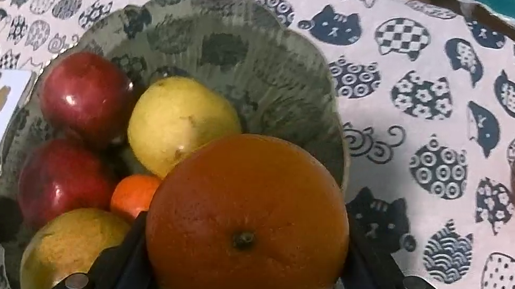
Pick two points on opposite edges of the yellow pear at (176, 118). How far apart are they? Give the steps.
True size ≈ 5.6 cm
Edge pixels: (130, 146), (219, 94)
Size in the image = sqrt((219 - 130)^2 + (146 - 94)^2) = 103 px
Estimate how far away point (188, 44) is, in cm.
25.5
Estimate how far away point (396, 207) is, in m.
0.161
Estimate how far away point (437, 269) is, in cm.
14.9
